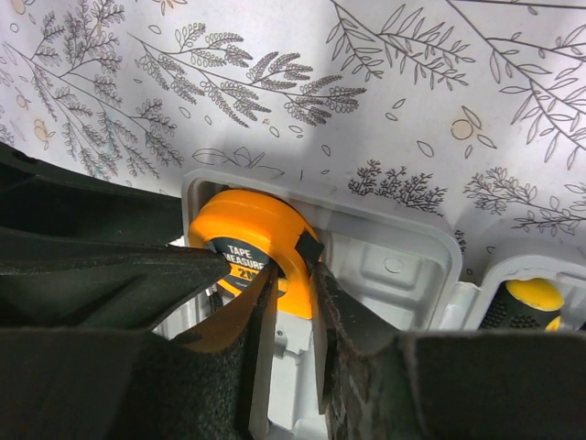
Operator: Turning the photo upside down by spinning it 180 degrees, on which side would the tape measure near (524, 304) appear, right or left?
Robot: left
Operator: To remove the tape measure near (524, 304) from the shot by discarding one half, left or right, which half goes?
Robot: right
